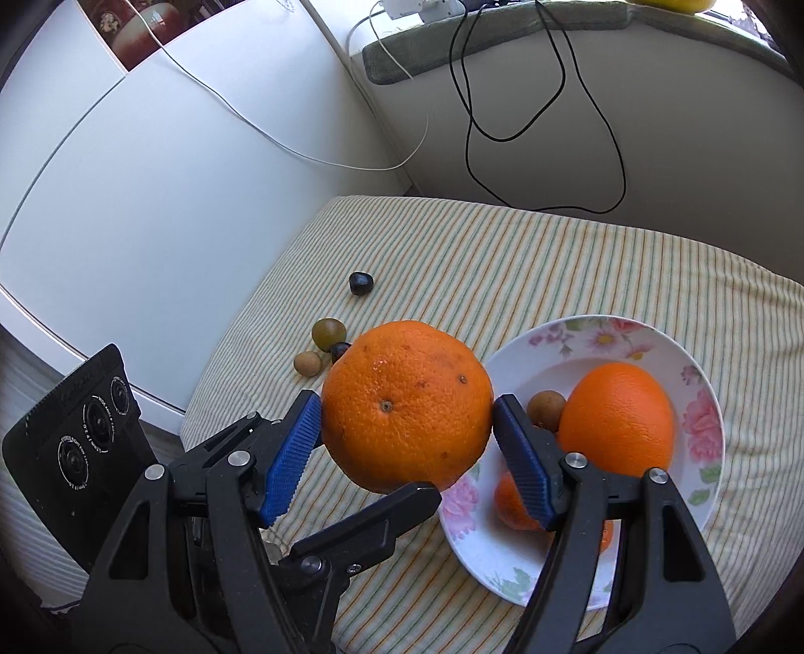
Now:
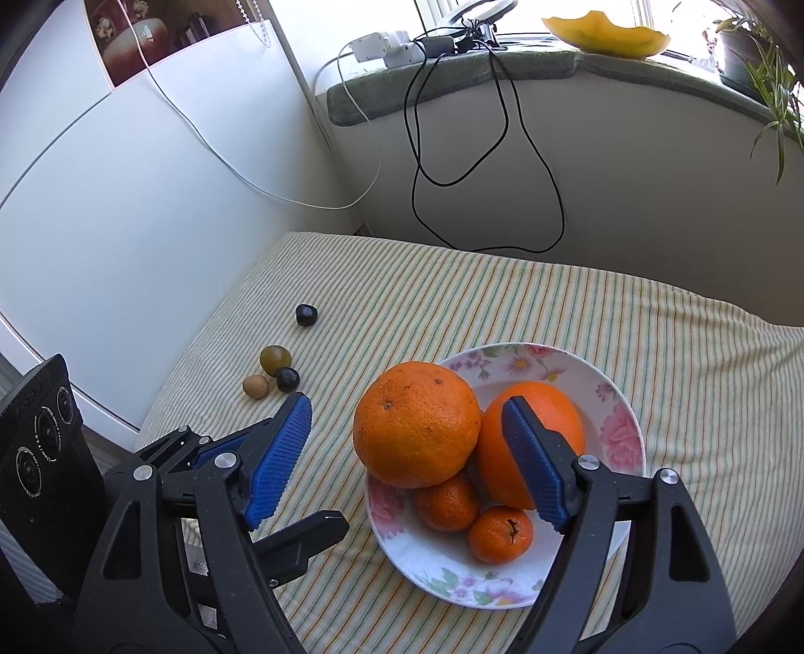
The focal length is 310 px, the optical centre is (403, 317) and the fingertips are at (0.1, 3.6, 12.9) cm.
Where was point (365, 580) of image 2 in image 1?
[426, 577]
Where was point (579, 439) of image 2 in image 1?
[667, 426]
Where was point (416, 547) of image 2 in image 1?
[489, 545]
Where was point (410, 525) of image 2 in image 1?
[484, 523]
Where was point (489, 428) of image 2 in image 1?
[572, 414]
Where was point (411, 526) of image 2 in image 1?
[485, 524]
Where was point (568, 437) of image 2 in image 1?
[653, 424]
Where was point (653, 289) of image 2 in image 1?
[727, 259]
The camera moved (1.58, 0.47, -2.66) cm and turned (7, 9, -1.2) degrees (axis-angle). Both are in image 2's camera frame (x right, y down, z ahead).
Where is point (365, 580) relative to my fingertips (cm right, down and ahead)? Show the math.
In image 1: (426, 577)
Lens distortion: noticeable, but triangulation still works here
Without the rotation = (426, 577) rotated by (-7, -9, 1.2) degrees = (370, 650)
Shift in y = 650 − 580 = 70 px
Pixels from centre = 650 − 317 = 333 px
Depth = (focal length × move down − pixels from centre × move ahead) / shift = (310 × 0.47 − 333 × (-2.66)) / 70 = (145.7 − (-885.78)) / 70 = 1031.48 / 70 = 14.7 cm
Right of the camera ≈ -2.5 cm
Down from the camera ≈ 17.1 cm
From the fingertips = (right, down, depth) − fingertips = (-2.5, 17.1, 14.7) − (0.1, 3.6, 12.9) = (-2.6, 13.5, 1.8) cm
Between the fingers? no
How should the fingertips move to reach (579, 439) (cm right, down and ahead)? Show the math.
In image 1: (667, 426)
Lens distortion: too large to triangulate
Depth ≈ 13.2 cm
Right of the camera ≈ 9.0 cm
Down from the camera ≈ 6.3 cm
From the fingertips = (right, down, depth) − fingertips = (9.0, 6.3, 13.2) − (0.1, 3.6, 12.9) = (8.9, 2.7, 0.3) cm
Between the fingers? no
